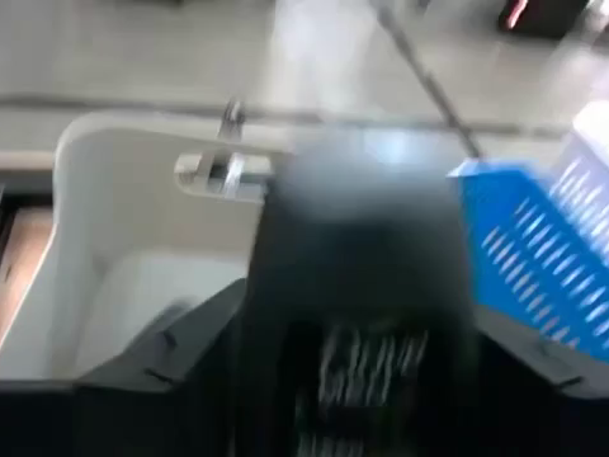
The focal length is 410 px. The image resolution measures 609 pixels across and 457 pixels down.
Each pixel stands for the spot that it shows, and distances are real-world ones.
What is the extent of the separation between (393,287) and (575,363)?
0.098 feet

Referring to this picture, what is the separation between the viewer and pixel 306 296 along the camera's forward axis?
6.9 cm

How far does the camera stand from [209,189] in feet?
0.639

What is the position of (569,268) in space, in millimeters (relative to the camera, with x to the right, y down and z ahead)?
(140, 21, 218)

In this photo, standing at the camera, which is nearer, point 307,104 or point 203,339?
point 203,339

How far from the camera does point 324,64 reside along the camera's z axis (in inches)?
89.09

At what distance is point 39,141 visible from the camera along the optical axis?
58.29 inches

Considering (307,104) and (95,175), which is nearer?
(95,175)

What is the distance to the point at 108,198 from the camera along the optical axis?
17.5cm

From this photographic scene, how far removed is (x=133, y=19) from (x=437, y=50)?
183.8cm

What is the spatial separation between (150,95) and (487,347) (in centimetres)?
194.5

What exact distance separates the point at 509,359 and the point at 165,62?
2.194 meters

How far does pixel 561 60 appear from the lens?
2.955m

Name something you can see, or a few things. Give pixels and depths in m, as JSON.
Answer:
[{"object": "pale basket", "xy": [131, 274], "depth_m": 0.209}]

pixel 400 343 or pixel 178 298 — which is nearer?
pixel 400 343

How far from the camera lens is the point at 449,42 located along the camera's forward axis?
2815 mm

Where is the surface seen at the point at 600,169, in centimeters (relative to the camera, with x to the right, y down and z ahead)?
(15.8, -3.1, 21.9)

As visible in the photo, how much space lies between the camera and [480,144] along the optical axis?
6.592 ft
